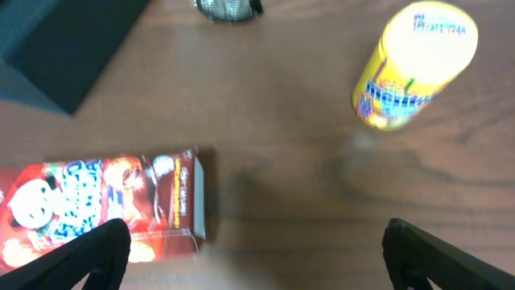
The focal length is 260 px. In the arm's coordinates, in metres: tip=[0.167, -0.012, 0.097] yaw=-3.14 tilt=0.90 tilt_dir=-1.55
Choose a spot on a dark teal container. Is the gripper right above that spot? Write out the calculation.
Dark teal container: pixel (55, 48)
Spot straight below the gripper: (258, 259)
Offset right in the picture: about -0.167 m
Offset up in the picture: about 0.153 m
Picture right, in the arm's axes = (cos(yaw), sin(yaw)) = (cos(-3.14), sin(-3.14)) = (-1.000, -0.002)
Picture up, in the arm's axes = (-sin(yaw), cos(yaw)) = (0.002, -1.000)
Move = offset right * picture right + offset up * picture up = -0.167 * (-1.000, -0.002) + 0.153 * (0.002, -1.000) = (0.167, -0.153) m
Target = tip + move = (0.167, -0.012) + (0.167, -0.153) = (0.334, -0.165) m
Distance to move = sqrt(0.167^2 + (-0.153)^2) = 0.226 m
Lined up (within 0.02 m)? 0.226 >= 0.02, so no
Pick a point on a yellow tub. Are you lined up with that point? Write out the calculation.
Yellow tub: pixel (414, 65)
Spot straight below the gripper: (258, 259)
Offset right in the picture: about 0.102 m
Offset up in the picture: about 0.110 m
Picture right, in the arm's axes = (cos(yaw), sin(yaw)) = (cos(-3.14), sin(-3.14)) = (-1.000, -0.002)
Picture up, in the arm's axes = (-sin(yaw), cos(yaw)) = (0.002, -1.000)
Move = offset right * picture right + offset up * picture up = 0.102 * (-1.000, -0.002) + 0.110 * (0.002, -1.000) = (-0.102, -0.110) m
Target = tip + move = (0.167, -0.012) + (-0.102, -0.110) = (0.065, -0.122) m
Distance to move = sqrt((-0.102)^2 + (-0.110)^2) = 0.150 m
Lined up (within 0.02 m)? 0.150 >= 0.02, so no
